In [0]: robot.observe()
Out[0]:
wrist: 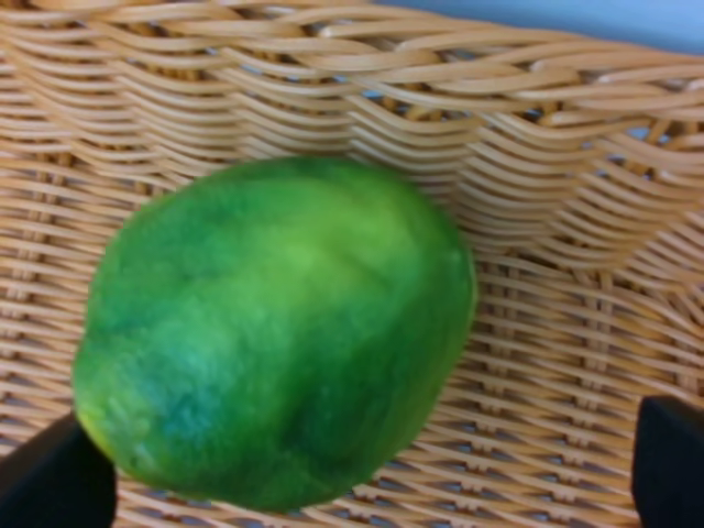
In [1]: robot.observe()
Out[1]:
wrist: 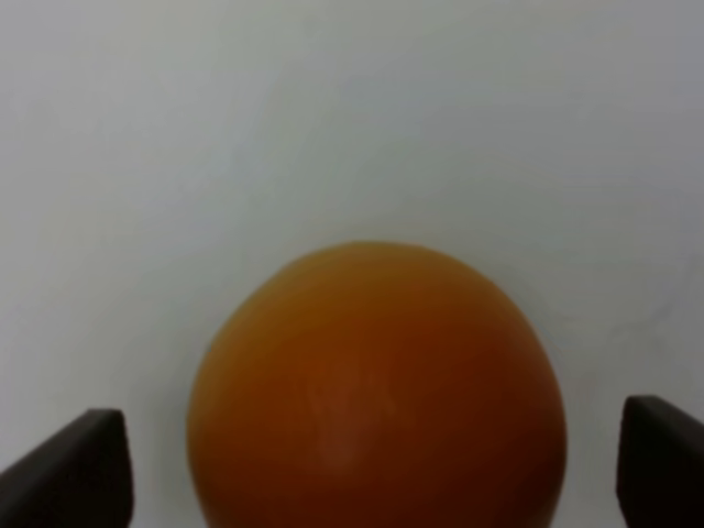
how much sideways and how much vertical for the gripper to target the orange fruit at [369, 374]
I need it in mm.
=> 2 mm to the left, then 23 mm up
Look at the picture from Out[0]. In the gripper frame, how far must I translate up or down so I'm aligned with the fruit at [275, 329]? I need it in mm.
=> 27 mm up
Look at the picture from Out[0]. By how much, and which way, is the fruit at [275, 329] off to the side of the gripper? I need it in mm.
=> 16 mm to the left
